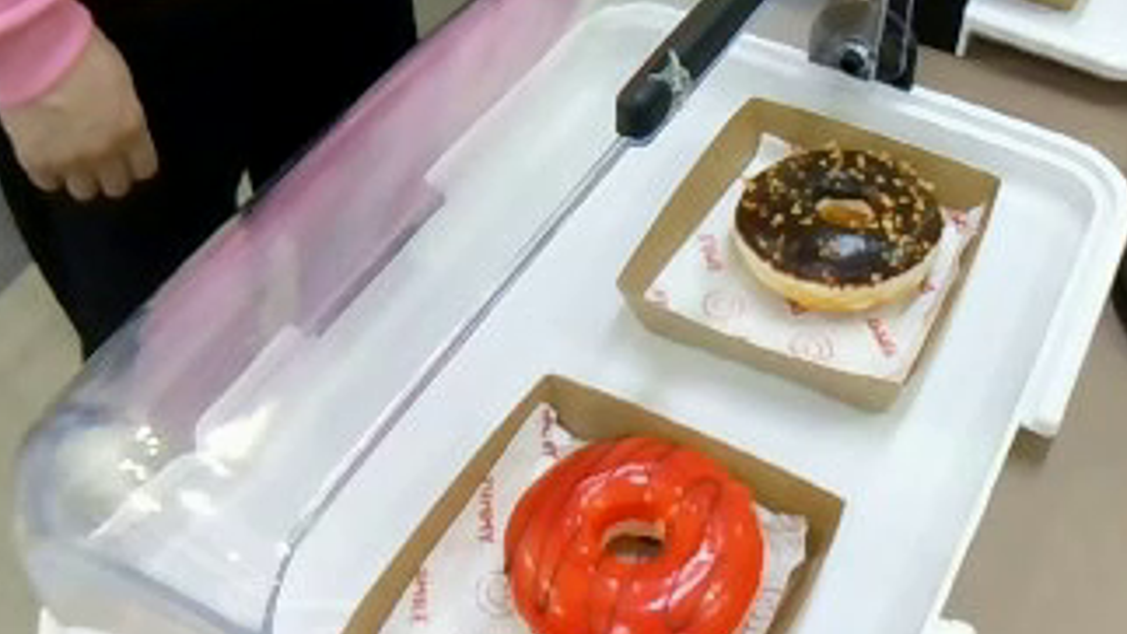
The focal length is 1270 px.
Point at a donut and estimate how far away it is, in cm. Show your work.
Pixel: (631, 544)
Edges: (505, 556), (764, 556)
Size in the image = 764 - 505 = 259 px
Physical size ≈ 9.3 cm
Distance = focal length * physical size / size in the image = 1270 * 9.3 / 259 = 45.6 cm
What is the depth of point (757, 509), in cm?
47.9
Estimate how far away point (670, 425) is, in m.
0.48
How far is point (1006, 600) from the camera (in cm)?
47.2
